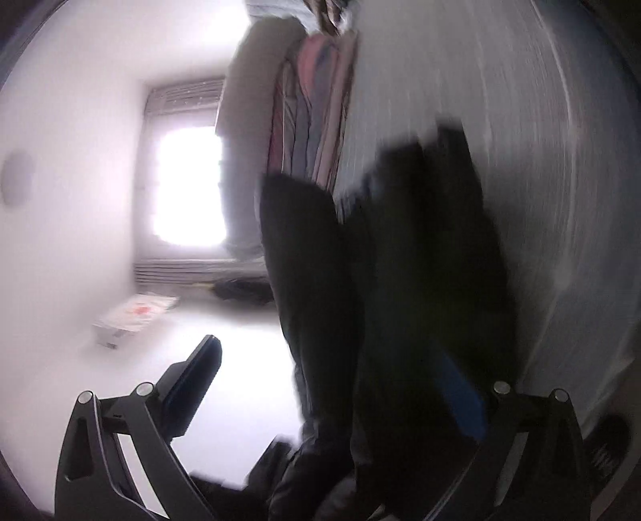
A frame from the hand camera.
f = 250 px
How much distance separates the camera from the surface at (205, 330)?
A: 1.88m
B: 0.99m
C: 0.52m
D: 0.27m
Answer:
A
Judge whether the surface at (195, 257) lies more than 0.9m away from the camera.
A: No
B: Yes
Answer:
B
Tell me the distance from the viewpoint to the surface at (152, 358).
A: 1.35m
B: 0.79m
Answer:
A
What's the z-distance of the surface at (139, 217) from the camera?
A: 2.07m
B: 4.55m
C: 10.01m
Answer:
A
